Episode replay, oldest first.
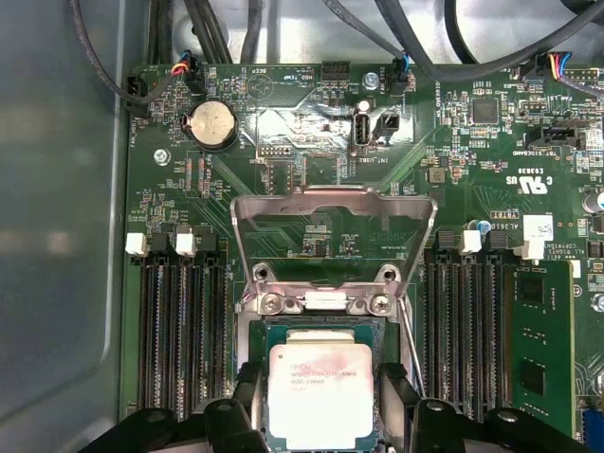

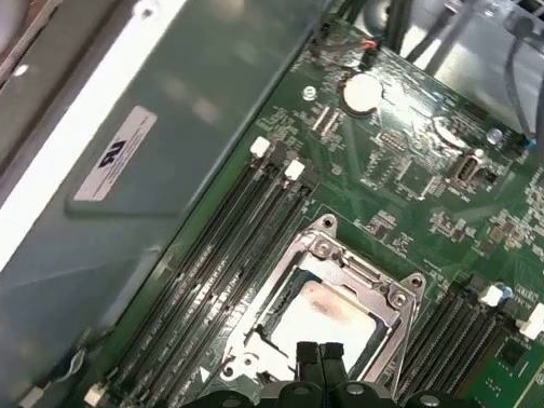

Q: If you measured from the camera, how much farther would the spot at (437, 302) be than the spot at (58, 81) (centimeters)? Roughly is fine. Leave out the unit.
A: 14
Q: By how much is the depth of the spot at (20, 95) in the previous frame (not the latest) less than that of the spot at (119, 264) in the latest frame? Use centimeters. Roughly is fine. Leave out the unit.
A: 8
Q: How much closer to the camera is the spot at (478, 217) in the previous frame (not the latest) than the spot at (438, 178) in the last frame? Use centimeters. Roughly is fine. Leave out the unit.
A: 6
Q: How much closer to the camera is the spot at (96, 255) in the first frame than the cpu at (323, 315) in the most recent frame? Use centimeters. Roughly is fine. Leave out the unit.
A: 7
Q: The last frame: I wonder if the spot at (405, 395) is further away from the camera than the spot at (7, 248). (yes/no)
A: Yes
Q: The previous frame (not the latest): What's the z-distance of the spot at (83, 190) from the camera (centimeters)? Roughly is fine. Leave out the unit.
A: 14
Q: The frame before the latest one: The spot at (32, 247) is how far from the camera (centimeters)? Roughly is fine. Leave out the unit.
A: 12
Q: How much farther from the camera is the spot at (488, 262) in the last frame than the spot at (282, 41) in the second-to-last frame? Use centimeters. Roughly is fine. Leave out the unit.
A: 3
